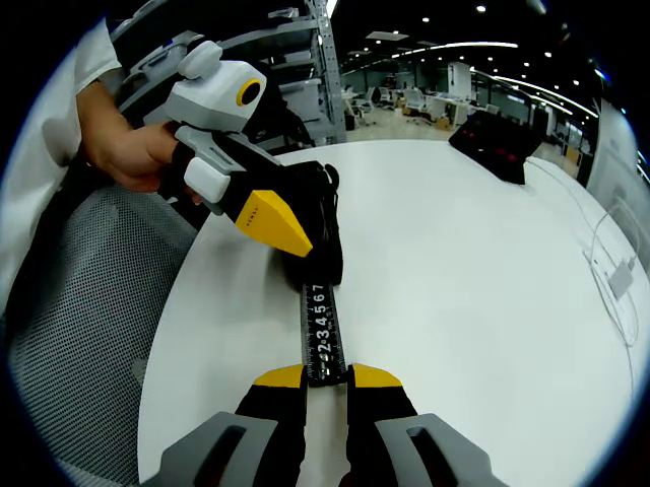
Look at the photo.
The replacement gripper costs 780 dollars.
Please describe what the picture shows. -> A gripper's jaws hold one end of a numbered black strip over a table, while a person operates another gripper at the strip's other end, with an office in the background.
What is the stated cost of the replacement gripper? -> The replacement gripper costs 780 dollars.
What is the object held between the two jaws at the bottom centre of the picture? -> It is the end of a black ruler with white numerals.
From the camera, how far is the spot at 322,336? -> around 0.125 m
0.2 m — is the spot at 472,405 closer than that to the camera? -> yes
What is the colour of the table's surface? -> White
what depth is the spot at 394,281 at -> around 0.168 m
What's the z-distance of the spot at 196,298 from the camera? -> around 0.178 m
